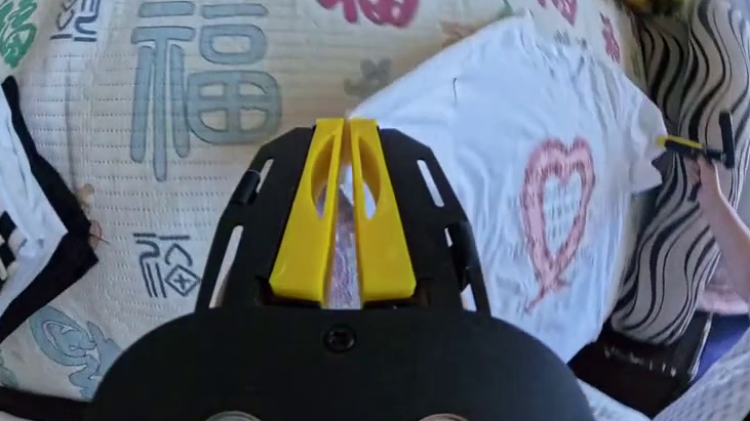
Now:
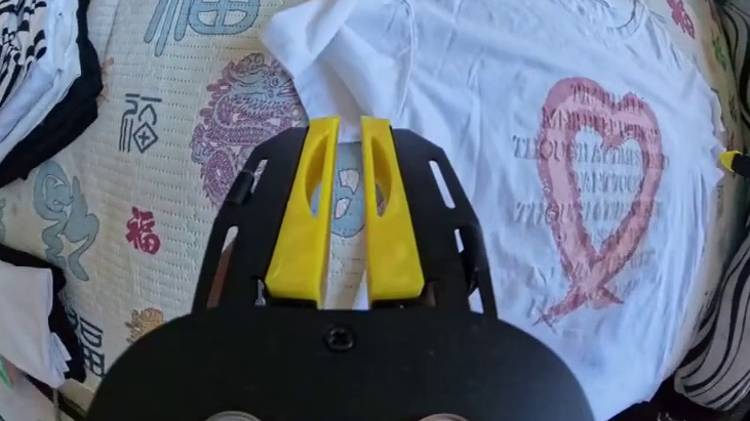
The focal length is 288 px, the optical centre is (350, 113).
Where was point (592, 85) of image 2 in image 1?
[556, 141]
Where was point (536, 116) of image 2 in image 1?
[521, 176]
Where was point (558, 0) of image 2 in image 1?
[538, 68]
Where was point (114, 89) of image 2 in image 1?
[110, 227]
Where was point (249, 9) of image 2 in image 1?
[270, 107]
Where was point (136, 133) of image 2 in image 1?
[170, 277]
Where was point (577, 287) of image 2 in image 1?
[543, 284]
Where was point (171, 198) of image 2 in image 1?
hidden
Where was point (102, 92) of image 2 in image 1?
[91, 231]
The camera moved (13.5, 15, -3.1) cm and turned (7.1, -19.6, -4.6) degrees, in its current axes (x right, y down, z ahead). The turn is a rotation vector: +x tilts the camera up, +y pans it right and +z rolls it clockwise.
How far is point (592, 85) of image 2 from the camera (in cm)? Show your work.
In image 1: (556, 141)
Lens distortion: too large to triangulate
Estimated depth ≈ 28.7 cm
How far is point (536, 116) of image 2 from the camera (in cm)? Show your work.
In image 1: (521, 176)
Lens distortion: too large to triangulate
Estimated depth ≈ 27.9 cm
